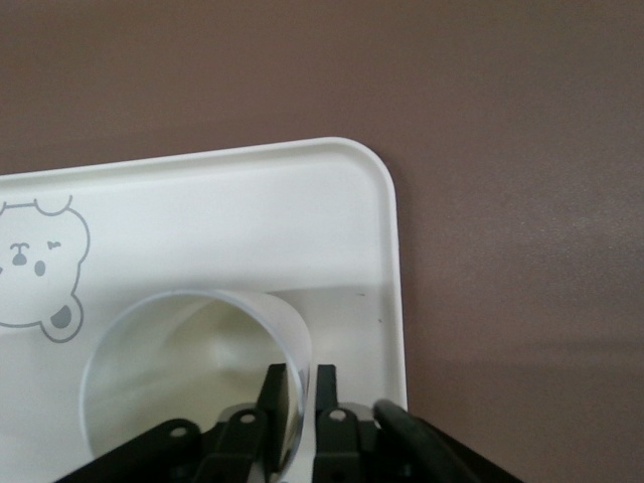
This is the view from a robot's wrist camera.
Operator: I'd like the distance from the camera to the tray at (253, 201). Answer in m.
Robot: 0.215 meters
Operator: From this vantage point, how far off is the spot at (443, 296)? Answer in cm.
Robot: 19.5 centimeters
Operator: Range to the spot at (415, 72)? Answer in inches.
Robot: 8.1 inches
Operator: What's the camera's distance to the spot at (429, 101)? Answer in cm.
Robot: 20.2 centimeters
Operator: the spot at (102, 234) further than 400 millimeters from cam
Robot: no
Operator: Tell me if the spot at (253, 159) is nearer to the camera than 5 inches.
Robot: no
